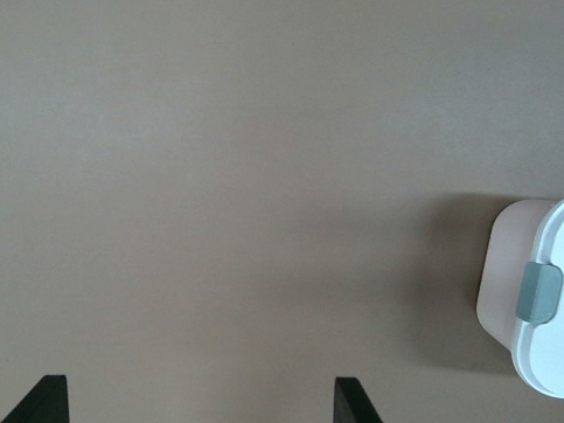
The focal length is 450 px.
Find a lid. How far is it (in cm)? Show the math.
Pixel: (556, 337)
Edges: (555, 206), (555, 396)
Apparent span = 396 - 206 = 190 px
True span ≈ 21.4 cm
Distance = focal length · true span / apparent span = 450 · 21.4 / 190 = 50.7 cm
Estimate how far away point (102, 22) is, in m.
0.592
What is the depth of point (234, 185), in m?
0.623
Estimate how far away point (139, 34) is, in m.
0.594
